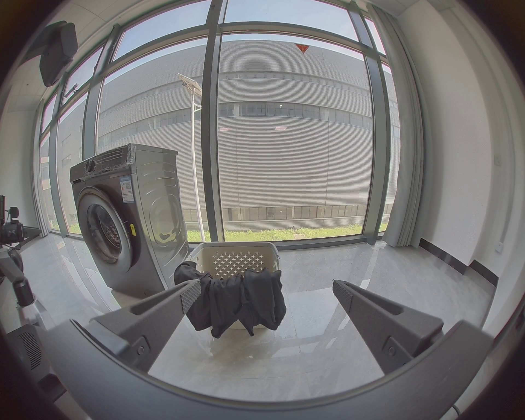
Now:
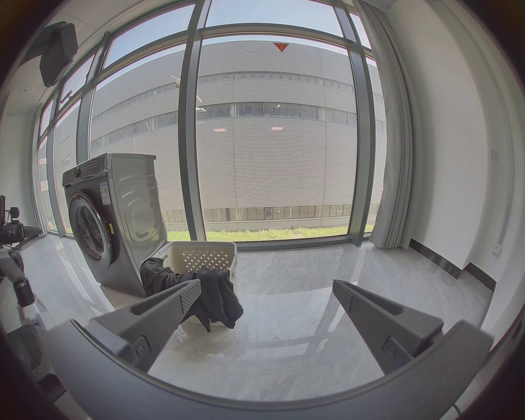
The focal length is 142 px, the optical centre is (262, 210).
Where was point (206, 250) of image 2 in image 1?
[240, 252]
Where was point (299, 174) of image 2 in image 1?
[320, 175]
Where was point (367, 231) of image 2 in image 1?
[381, 231]
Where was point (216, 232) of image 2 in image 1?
[235, 232]
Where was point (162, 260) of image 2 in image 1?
[195, 263]
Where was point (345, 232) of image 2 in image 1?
[357, 232]
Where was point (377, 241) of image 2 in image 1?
[390, 240]
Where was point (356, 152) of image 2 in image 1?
[372, 154]
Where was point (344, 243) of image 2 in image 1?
[358, 242]
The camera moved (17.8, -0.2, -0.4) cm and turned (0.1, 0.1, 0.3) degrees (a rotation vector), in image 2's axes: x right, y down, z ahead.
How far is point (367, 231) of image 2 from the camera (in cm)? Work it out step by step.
Same point in image 1: (381, 231)
Lens distortion: too large to triangulate
Depth by eye ~ 126.7 cm
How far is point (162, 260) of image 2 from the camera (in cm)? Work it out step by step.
Same point in image 1: (195, 263)
Lens distortion: too large to triangulate
Depth by eye ~ 55.5 cm
